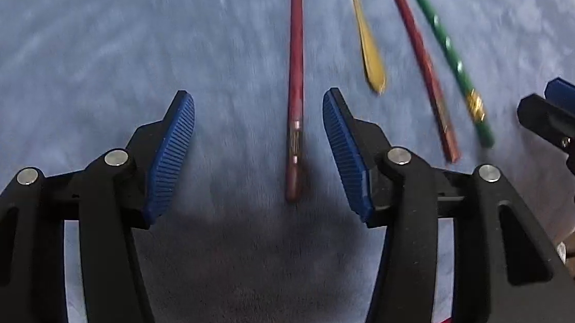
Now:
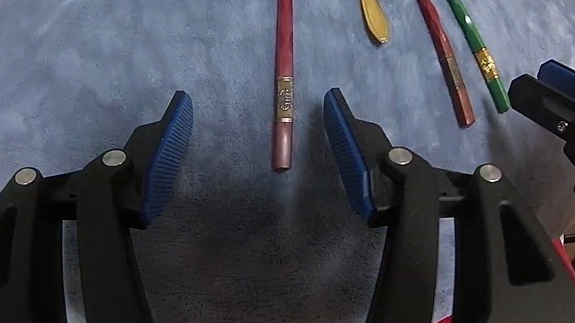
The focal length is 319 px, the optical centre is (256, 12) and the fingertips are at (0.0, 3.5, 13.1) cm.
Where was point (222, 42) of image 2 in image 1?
[242, 92]
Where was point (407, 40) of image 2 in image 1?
[402, 87]
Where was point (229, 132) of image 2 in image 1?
[249, 169]
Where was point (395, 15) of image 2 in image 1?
[393, 65]
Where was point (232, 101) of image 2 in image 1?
[252, 144]
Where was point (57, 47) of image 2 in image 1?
[95, 94]
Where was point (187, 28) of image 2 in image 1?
[212, 80]
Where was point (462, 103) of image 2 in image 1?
[449, 142]
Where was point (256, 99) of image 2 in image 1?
[271, 142]
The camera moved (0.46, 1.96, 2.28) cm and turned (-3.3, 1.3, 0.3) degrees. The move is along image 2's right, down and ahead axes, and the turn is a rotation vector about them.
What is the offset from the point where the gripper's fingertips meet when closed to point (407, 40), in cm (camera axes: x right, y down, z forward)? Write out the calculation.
In image 1: (402, 87)
Lens distortion: too large to triangulate
Depth by eye: about 15.4 cm
Right of the camera: about 7.9 cm
Down from the camera: about 1.5 cm
From the fingertips = (right, down, depth) - fingertips = (7.9, 1.5, 15.4) - (0.0, 3.5, 13.1) = (7.9, -2.0, 2.3) cm
Would closing now pinch that exact spot? no
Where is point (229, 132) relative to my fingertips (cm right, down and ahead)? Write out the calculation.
In image 1: (249, 169)
Lens distortion: too large to triangulate
Depth by eye: about 12.5 cm
Right of the camera: about -1.1 cm
Down from the camera: about 4.9 cm
From the fingertips = (right, down, depth) - fingertips = (-1.1, 4.9, 12.5) - (0.0, 3.5, 13.1) = (-1.1, 1.4, -0.6) cm
Would closing now pinch that exact spot? maybe
